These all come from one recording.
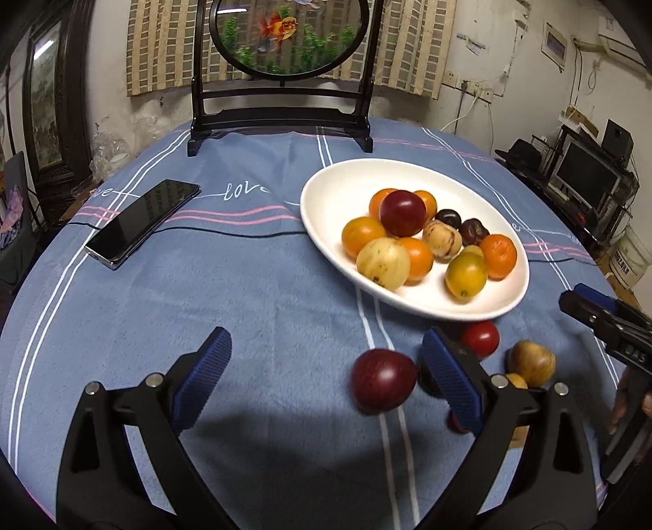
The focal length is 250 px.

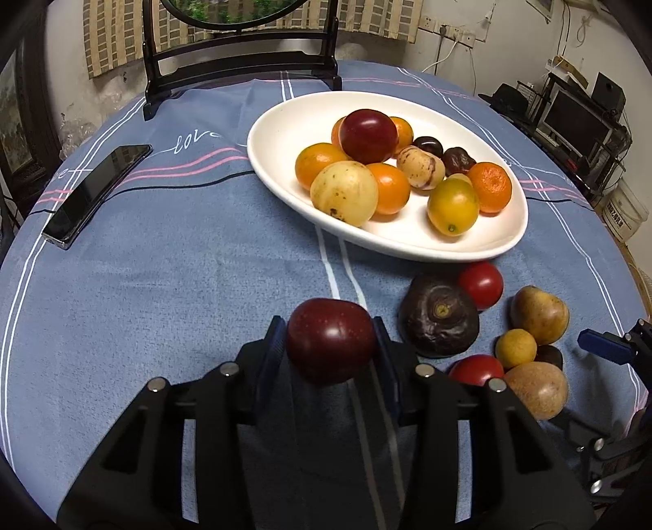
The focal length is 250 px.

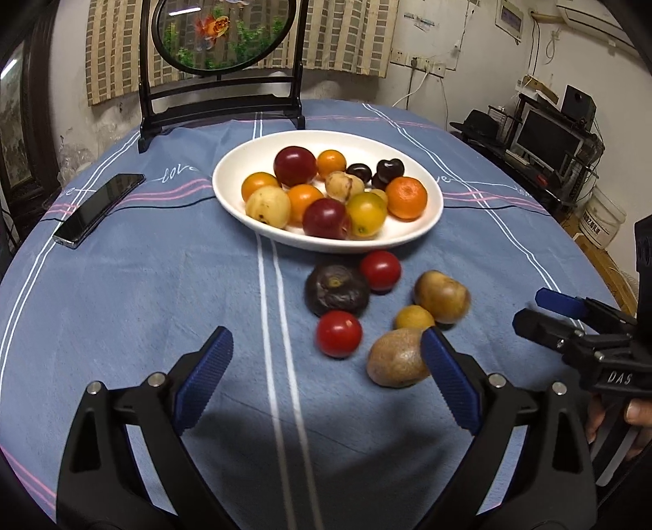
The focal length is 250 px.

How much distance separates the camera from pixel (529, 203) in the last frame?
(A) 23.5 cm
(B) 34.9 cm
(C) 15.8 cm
B
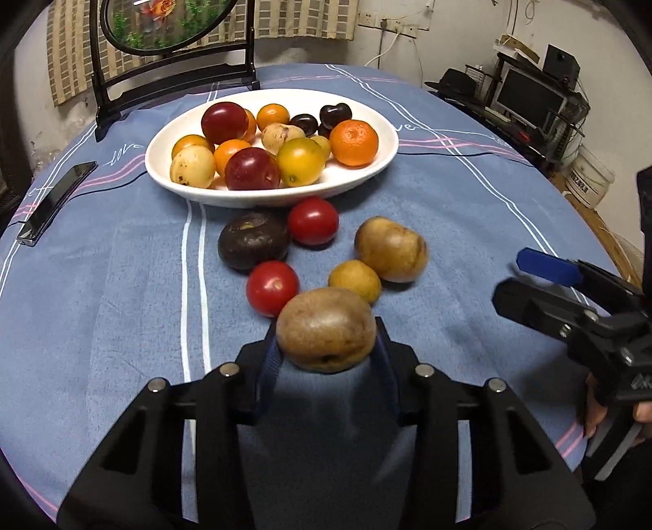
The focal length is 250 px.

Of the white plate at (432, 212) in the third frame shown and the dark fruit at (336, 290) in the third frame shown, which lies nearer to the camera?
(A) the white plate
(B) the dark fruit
B
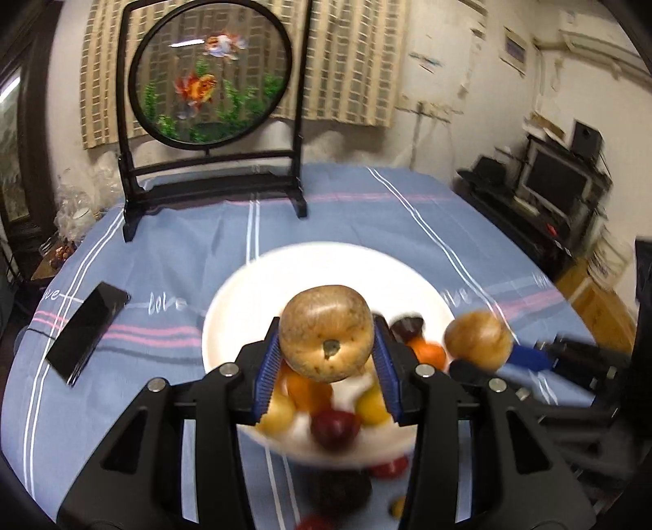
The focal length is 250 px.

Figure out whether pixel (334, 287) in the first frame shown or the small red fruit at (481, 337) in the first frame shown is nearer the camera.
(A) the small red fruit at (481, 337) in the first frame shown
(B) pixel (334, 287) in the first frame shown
A
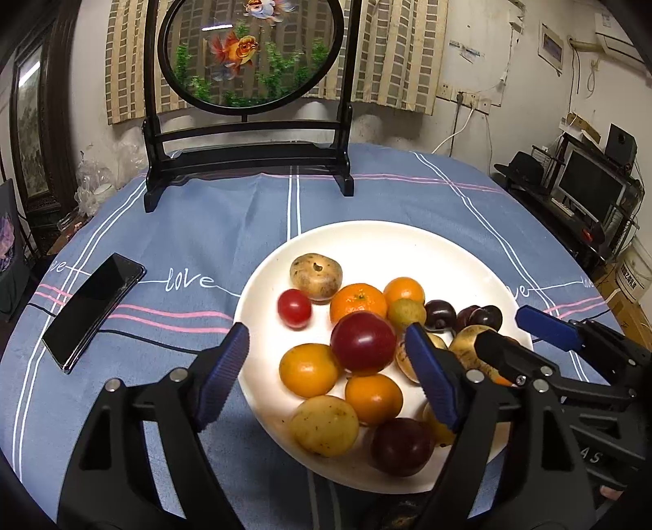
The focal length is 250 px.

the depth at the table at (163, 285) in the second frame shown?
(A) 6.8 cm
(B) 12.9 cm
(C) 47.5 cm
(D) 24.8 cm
B
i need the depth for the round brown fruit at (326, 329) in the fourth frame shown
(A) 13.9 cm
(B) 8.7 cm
B
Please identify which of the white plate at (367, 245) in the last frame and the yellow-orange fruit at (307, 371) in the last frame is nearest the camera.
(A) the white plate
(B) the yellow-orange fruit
B
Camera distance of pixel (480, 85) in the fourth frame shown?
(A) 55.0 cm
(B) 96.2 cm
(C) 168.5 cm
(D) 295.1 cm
B
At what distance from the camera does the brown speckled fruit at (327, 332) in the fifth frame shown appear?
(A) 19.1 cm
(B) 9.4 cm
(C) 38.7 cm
B
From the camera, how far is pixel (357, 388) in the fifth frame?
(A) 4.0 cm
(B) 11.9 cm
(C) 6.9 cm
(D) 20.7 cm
D
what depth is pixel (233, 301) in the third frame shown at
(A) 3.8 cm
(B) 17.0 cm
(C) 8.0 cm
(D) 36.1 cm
B
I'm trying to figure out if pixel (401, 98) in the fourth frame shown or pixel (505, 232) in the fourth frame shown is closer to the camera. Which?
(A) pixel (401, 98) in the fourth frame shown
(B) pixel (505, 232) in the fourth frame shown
B
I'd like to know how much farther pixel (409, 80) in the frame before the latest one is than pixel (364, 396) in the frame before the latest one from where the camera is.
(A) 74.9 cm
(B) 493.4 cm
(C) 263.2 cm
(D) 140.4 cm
A
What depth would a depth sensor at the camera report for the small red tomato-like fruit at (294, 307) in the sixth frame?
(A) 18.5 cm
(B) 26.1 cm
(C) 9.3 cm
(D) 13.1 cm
A
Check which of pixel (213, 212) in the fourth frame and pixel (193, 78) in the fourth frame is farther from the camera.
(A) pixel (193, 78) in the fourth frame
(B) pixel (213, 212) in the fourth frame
A
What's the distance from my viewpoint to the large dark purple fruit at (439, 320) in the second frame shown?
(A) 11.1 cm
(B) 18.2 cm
A
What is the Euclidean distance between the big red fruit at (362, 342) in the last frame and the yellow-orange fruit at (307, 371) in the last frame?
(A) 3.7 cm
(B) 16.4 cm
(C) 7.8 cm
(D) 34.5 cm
A
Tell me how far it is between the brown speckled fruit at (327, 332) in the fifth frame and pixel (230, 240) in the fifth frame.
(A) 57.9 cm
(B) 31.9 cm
B
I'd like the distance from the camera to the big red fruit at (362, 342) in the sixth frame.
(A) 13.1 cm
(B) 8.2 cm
A
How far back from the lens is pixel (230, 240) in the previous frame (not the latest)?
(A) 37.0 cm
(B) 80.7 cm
A
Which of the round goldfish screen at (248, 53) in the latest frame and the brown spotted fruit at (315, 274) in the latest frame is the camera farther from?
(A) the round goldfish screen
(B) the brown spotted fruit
A
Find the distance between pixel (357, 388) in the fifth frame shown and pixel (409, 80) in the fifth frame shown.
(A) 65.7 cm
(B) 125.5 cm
B
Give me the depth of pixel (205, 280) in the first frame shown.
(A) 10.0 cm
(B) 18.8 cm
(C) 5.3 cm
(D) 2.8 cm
B
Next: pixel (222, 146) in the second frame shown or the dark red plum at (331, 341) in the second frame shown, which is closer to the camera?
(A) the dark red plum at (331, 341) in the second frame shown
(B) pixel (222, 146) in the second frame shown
A
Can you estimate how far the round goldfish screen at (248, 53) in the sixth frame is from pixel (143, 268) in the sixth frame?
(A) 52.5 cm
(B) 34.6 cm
B
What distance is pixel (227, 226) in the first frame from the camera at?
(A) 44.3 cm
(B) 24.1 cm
B
